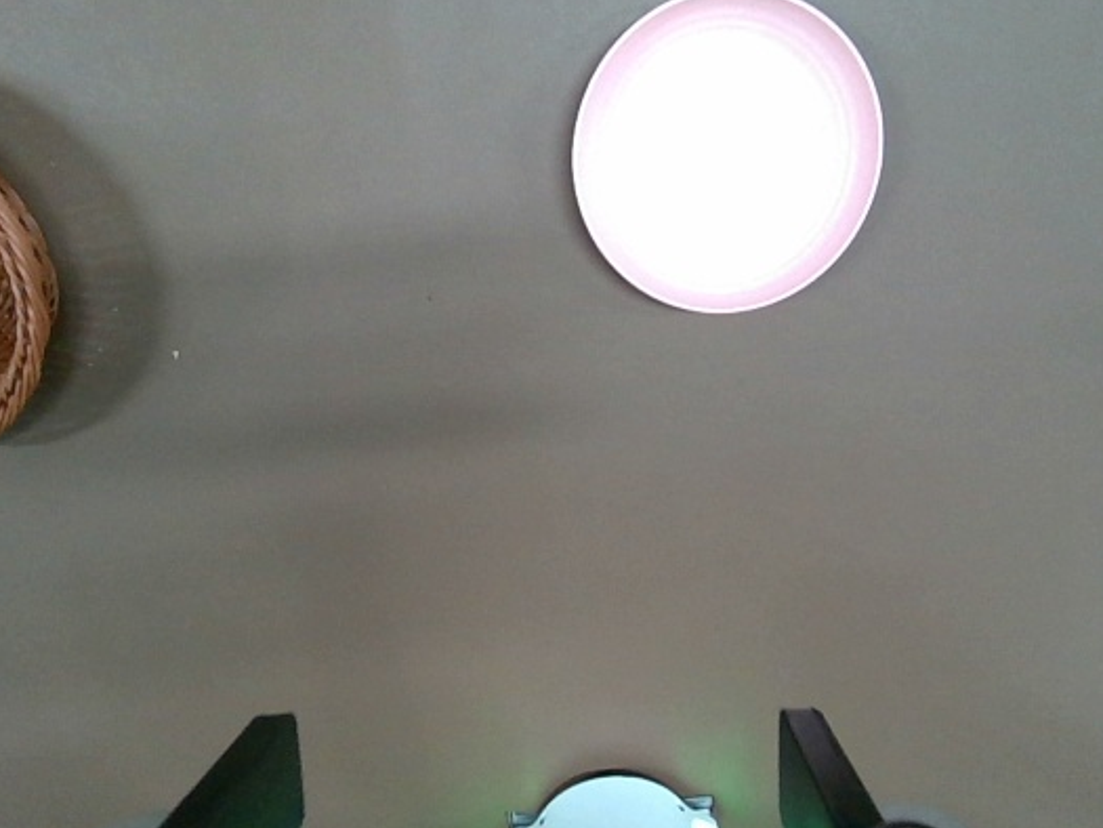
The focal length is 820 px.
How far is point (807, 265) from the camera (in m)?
0.540
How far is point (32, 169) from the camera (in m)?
0.517
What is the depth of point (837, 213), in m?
0.529
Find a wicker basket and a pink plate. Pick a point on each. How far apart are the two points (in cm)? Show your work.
Wicker basket: pixel (22, 297), depth ≈ 47.8 cm
Pink plate: pixel (730, 118), depth ≈ 51.3 cm
Difference in the image plane ≈ 44.2 cm
Depth difference = 51.3 - 47.8 = 3.5 cm
Total distance = √(difference in the image plane² + depth difference²) = √(44.2² + 3.5²) = 44.3 cm
